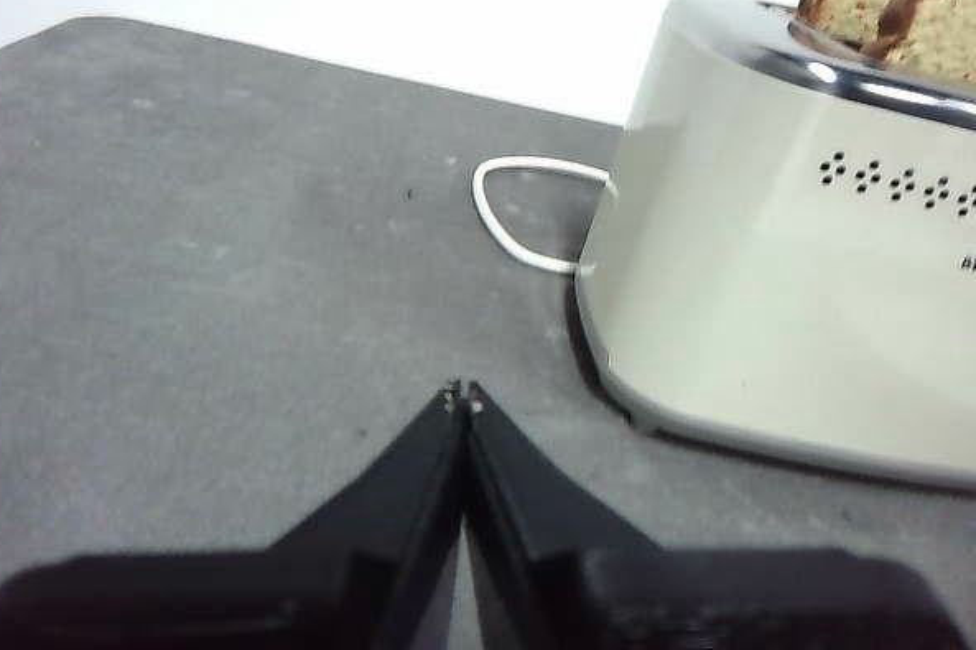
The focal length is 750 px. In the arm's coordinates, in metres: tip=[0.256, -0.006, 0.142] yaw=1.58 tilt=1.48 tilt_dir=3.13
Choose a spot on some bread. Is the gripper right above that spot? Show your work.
Bread: at (942, 25)
Spot straight below the gripper: below the image
Gap right in the image ≈ 0.211 m
Gap up in the image ≈ 0.249 m
Image right, in the arm's axes = (cos(yaw), sin(yaw)) = (cos(1.58), sin(1.58)) = (-0.009, 1.000)
Image up, in the arm's axes = (-sin(yaw), cos(yaw)) = (-1.000, -0.009)
Move = gap right × image right + gap up × image up = 0.211 × (-0.009, 1.000) + 0.249 × (-1.000, -0.009) = (-0.251, 0.209) m
Target = tip + move = (0.256, -0.006) + (-0.251, 0.209) = (0.005, 0.203) m
Distance to move = √((-0.251)² + 0.209²) = 0.327 m
Lined up (within 0.02 m)? 0.327 ≥ 0.02, so no
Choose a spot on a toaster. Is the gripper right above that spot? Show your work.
Toaster: at (779, 273)
Spot straight below the gripper: below the image
Gap right in the image ≈ 0.134 m
Gap up in the image ≈ 0.156 m
Image right, in the arm's axes = (cos(yaw), sin(yaw)) = (cos(1.58), sin(1.58)) = (-0.009, 1.000)
Image up, in the arm's axes = (-sin(yaw), cos(yaw)) = (-1.000, -0.009)
Move = gap right × image right + gap up × image up = 0.134 × (-0.009, 1.000) + 0.156 × (-1.000, -0.009) = (-0.157, 0.133) m
Target = tip + move = (0.256, -0.006) + (-0.157, 0.133) = (0.099, 0.127) m
Distance to move = √((-0.157)² + 0.133²) = 0.206 m
Lined up (within 0.02 m)? 0.206 ≥ 0.02, so no
